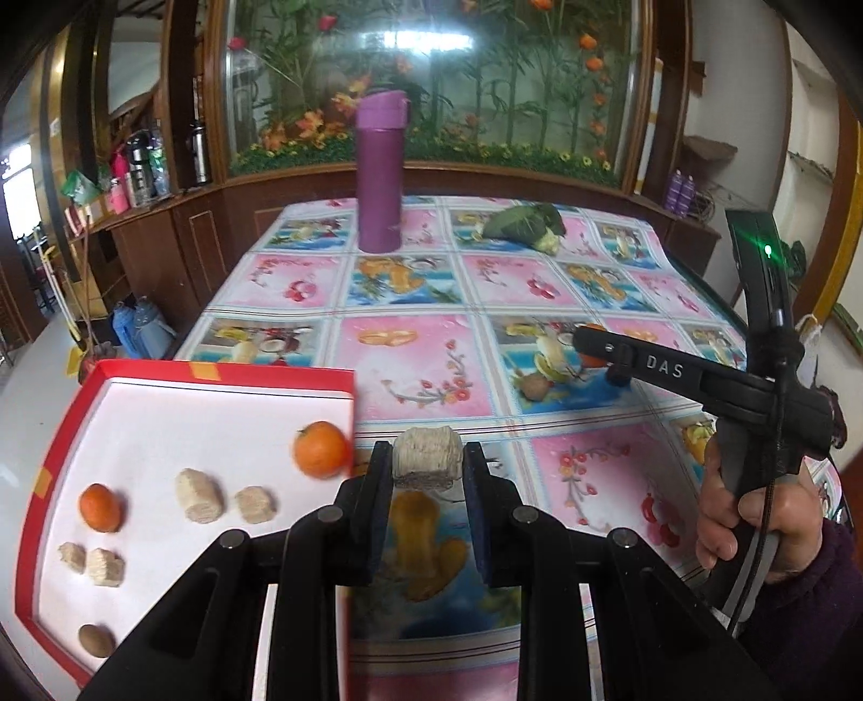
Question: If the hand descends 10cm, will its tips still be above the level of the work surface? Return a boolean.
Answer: False.

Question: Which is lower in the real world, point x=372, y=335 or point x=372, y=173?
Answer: Point x=372, y=335 is lower.

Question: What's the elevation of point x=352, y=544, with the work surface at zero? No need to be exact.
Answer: It's 11cm up.

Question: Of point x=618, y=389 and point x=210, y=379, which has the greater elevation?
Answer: It's point x=210, y=379.

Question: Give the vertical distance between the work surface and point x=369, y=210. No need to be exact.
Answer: Its height is 6cm.

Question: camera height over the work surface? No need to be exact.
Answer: It's 19cm up.

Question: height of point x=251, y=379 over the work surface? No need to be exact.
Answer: It's 2cm up.

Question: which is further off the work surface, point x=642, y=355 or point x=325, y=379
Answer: It's point x=642, y=355.

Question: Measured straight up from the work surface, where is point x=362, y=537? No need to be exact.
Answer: Its height is 11cm.

